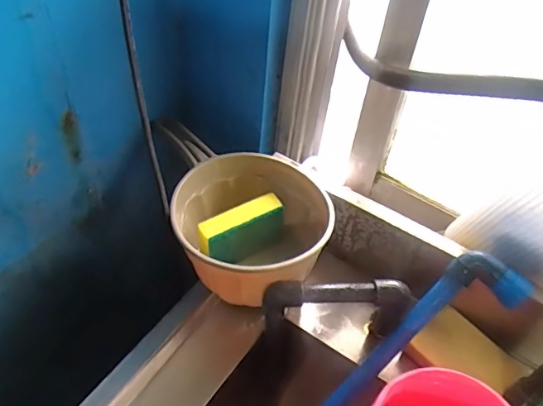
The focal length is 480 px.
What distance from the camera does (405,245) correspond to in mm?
554

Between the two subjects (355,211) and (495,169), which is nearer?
(355,211)

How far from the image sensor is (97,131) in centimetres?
55.7

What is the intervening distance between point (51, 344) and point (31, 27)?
47.6cm

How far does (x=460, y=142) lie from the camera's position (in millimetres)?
650

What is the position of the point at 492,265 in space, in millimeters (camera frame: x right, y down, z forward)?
(220, 61, 478)

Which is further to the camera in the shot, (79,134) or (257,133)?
(257,133)

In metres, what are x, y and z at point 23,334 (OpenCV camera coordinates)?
(-0.331, 0.175, 0.663)

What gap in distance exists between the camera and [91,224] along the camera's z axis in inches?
25.46

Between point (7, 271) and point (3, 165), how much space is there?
0.141 meters

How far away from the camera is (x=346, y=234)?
598mm

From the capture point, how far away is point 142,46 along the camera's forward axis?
0.567 metres

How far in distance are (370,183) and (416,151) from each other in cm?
8.2

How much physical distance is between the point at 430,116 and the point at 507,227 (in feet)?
0.730

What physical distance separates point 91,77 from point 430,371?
438 mm

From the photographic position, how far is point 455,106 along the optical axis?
0.636 meters

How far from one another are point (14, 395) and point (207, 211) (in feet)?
1.333

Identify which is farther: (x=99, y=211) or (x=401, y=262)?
(x=99, y=211)

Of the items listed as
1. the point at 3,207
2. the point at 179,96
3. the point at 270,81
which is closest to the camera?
the point at 3,207

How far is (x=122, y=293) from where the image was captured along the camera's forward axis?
2.599 feet

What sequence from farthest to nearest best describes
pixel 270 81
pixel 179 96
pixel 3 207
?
pixel 179 96 > pixel 270 81 > pixel 3 207

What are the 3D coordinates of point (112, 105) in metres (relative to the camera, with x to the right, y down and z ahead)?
(-0.183, -0.113, 0.559)

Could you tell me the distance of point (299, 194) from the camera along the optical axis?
584 mm
